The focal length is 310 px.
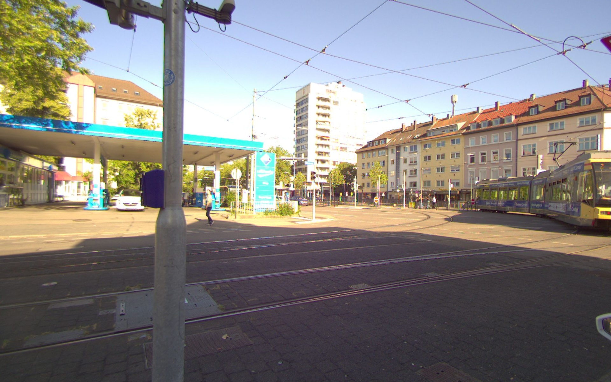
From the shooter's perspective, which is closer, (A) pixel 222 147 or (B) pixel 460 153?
(A) pixel 222 147

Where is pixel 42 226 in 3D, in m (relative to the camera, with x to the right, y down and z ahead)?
(-10.62, 1.28, 12.53)

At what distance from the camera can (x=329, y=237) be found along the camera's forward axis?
9.84 m

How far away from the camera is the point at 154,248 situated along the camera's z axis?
763 centimetres

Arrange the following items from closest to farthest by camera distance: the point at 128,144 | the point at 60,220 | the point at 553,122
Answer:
the point at 60,220
the point at 128,144
the point at 553,122

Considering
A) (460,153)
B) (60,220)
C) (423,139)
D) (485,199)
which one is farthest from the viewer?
(423,139)

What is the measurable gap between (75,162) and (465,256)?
187 feet

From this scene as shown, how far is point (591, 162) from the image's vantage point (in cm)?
1262

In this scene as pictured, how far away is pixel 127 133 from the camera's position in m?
19.7

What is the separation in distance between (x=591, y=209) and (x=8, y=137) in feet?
109

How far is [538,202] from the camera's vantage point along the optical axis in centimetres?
2357

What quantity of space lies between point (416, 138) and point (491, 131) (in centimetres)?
1652

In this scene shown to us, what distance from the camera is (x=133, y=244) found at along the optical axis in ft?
26.3

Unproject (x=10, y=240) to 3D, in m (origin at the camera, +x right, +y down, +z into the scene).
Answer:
(-8.87, 1.34, 9.33)

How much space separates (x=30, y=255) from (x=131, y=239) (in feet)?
9.22

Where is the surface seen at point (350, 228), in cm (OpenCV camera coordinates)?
(172, 137, 1272)

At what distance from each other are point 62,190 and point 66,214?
36449 mm

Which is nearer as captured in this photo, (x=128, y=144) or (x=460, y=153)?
(x=128, y=144)

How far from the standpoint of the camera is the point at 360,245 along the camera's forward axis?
27.5 ft

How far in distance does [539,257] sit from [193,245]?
26.9 feet

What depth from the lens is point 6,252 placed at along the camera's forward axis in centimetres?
673

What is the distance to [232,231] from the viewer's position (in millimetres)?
11329

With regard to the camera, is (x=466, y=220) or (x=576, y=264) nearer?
(x=576, y=264)
